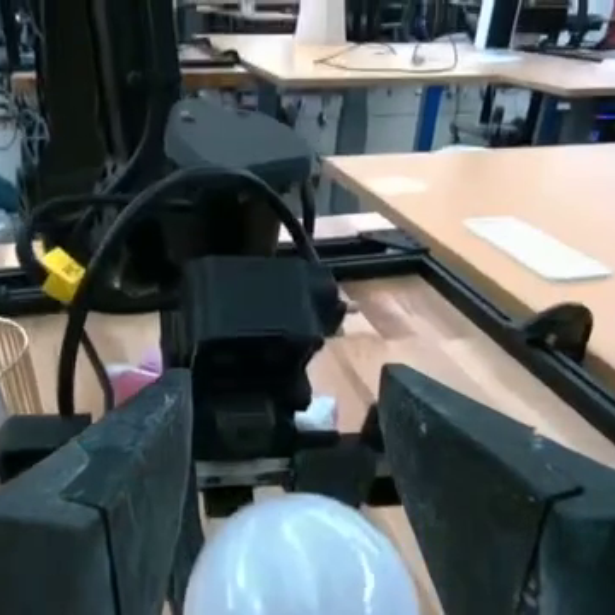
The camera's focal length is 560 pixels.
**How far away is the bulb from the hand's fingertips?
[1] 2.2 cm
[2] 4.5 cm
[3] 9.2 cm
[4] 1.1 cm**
[2] 4.5 cm

